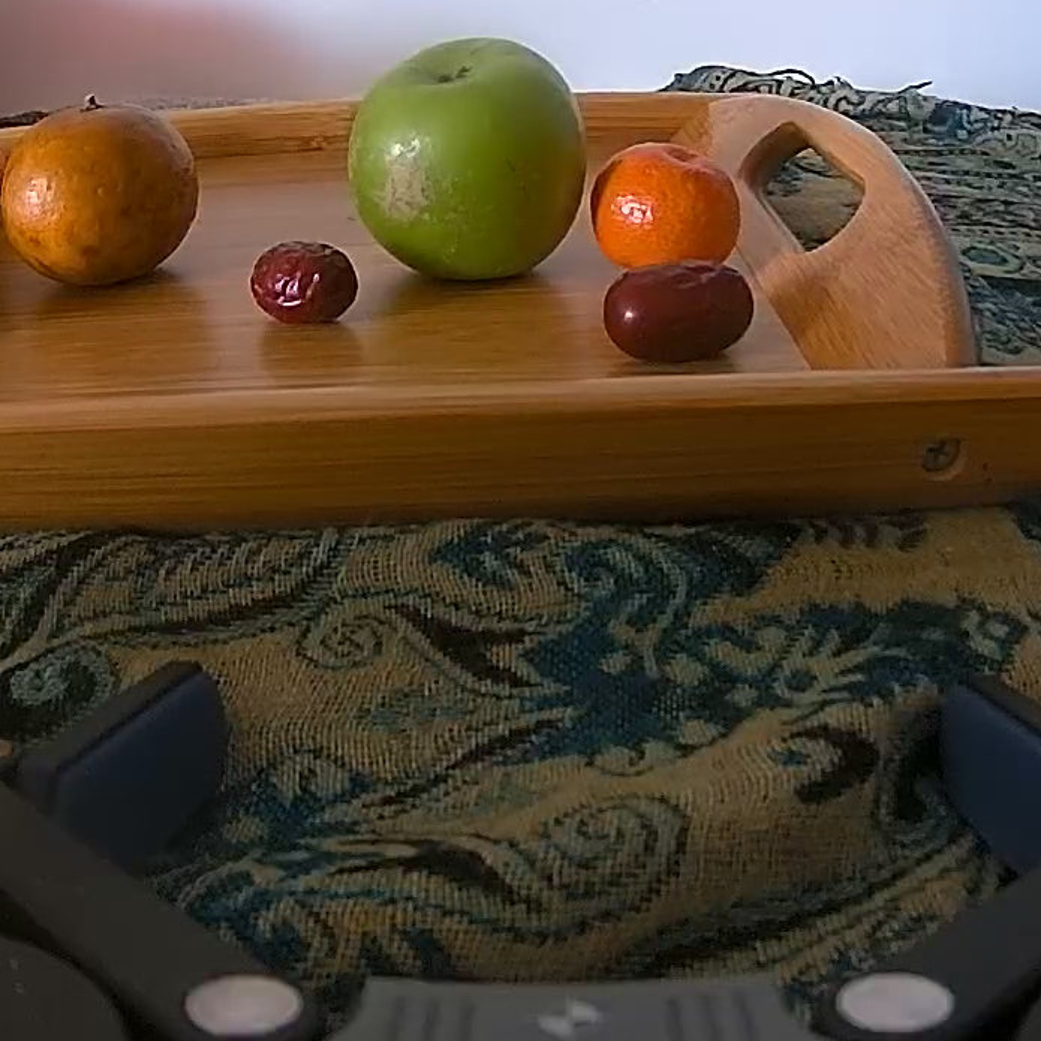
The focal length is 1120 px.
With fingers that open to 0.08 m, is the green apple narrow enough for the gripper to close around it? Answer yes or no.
Yes.

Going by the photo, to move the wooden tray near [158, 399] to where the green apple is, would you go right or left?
Right.

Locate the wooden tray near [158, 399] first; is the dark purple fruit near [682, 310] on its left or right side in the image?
Right.

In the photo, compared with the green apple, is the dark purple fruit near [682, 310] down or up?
Down.

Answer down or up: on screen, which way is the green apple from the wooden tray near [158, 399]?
Up.

